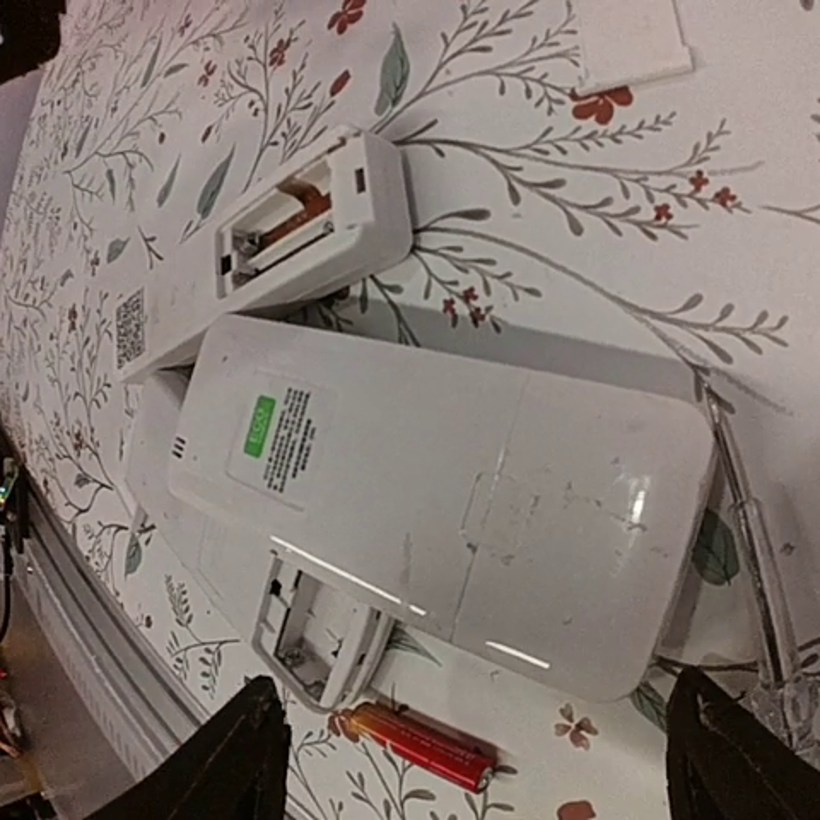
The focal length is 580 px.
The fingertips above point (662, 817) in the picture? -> yes
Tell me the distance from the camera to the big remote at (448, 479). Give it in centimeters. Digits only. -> 11
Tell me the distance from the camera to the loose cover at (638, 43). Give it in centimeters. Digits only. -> 11
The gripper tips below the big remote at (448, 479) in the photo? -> yes
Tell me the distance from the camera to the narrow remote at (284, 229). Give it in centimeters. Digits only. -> 16
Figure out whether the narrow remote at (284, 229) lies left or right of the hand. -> left
